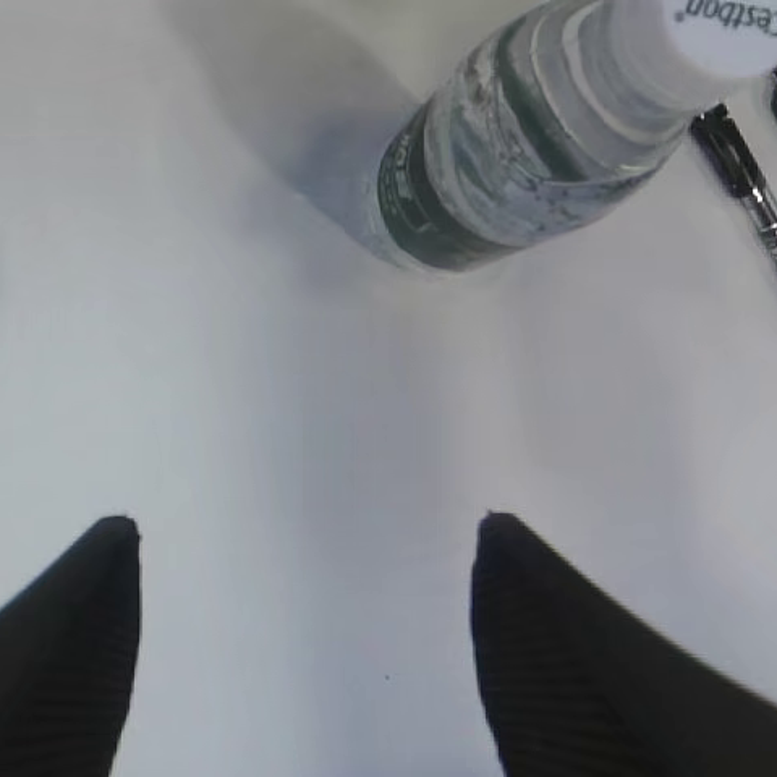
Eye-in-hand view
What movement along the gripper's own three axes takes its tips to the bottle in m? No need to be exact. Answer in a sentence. Your fingertips get to the bottle if you move the hand 0.06 meters right, 0.06 meters up and 0.09 meters forward.
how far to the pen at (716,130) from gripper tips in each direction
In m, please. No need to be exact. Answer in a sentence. Along the gripper's own axes, the pen at (716,130) is offset from the fingertips by 0.17 meters right, 0.04 meters up and 0.25 meters forward.
